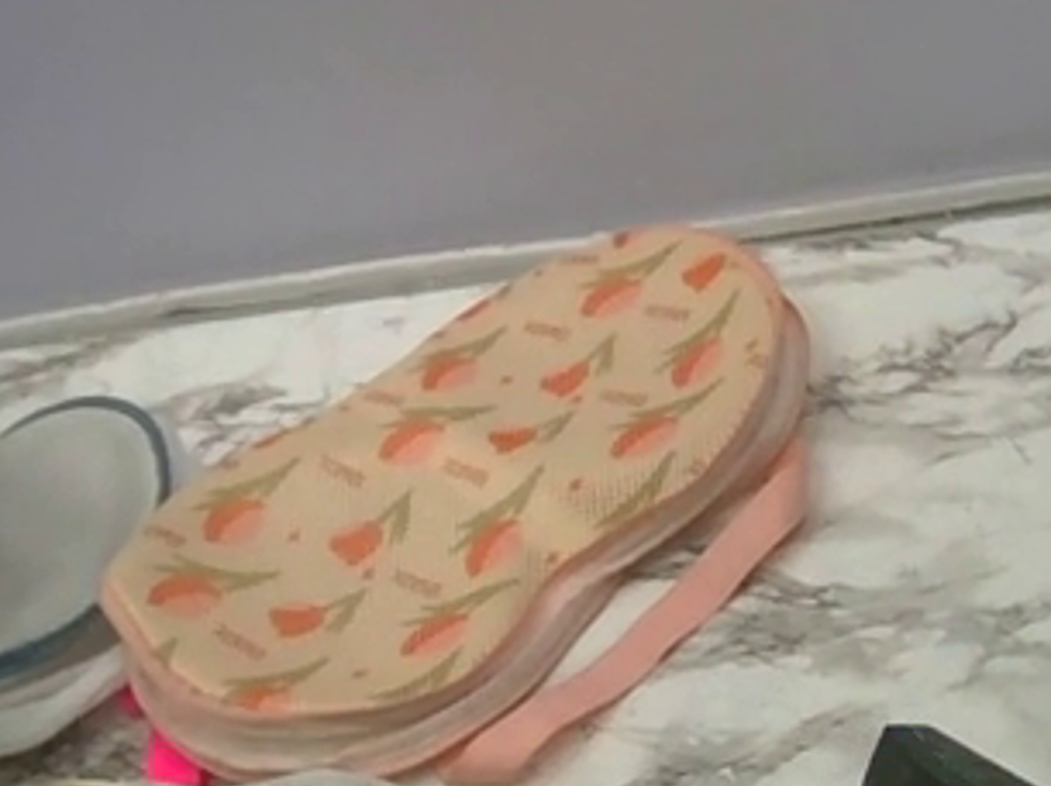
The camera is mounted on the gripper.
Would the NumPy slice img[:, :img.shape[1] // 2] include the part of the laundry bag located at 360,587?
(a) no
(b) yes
(b)
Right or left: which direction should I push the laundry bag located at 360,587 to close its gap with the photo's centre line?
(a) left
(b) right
(b)
